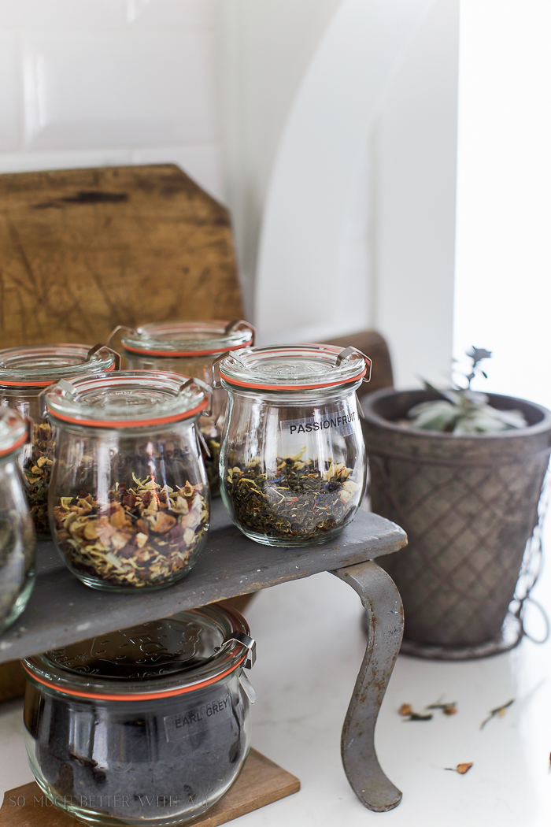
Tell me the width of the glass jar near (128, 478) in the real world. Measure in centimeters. 7 cm
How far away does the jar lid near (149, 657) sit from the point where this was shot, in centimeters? 59 cm
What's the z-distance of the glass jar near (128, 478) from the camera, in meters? 0.53 m
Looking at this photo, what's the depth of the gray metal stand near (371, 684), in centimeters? 60 cm
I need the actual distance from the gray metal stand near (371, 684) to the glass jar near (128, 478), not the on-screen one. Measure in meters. 0.17 m
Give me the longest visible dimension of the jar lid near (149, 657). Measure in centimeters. 10 cm
